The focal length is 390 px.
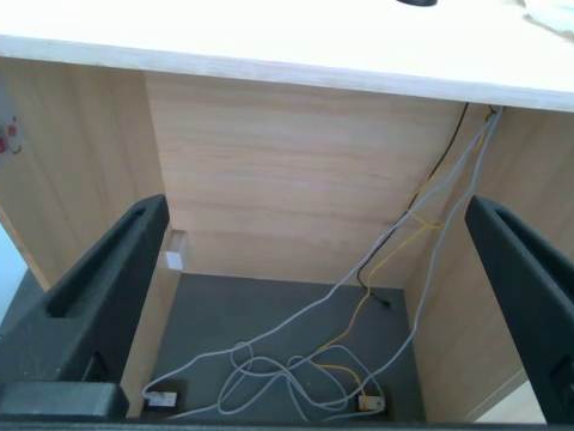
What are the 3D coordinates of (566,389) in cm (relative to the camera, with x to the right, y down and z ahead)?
(6.0, 3.8, 8.3)

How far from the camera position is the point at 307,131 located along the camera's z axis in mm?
858

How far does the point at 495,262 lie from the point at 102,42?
29.9 centimetres

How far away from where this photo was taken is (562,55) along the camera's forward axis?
13.36 inches

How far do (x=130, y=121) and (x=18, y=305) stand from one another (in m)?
0.689

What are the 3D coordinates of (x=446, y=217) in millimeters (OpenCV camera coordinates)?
(396, 6, 975)

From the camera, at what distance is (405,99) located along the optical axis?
2.635ft

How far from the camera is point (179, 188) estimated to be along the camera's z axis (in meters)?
0.983

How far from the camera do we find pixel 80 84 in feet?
1.815

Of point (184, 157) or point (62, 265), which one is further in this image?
point (184, 157)

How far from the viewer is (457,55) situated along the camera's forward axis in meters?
0.317

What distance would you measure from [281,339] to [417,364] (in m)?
0.387

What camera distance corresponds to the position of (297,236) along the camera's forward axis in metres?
1.099

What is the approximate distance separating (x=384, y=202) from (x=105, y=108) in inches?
26.02

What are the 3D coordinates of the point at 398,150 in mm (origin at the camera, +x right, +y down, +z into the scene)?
(249, -145, 881)

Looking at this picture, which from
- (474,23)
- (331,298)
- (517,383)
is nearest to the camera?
(474,23)

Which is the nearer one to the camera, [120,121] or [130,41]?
[130,41]

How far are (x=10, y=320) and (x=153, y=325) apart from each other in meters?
0.412

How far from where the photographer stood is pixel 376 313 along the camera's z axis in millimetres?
1167

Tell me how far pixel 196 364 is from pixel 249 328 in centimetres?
16.9

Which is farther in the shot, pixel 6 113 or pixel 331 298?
pixel 331 298

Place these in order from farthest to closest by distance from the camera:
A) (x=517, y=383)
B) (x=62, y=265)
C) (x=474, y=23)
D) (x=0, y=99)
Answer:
(x=517, y=383) > (x=62, y=265) > (x=0, y=99) > (x=474, y=23)

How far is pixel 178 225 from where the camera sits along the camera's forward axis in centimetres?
108.5
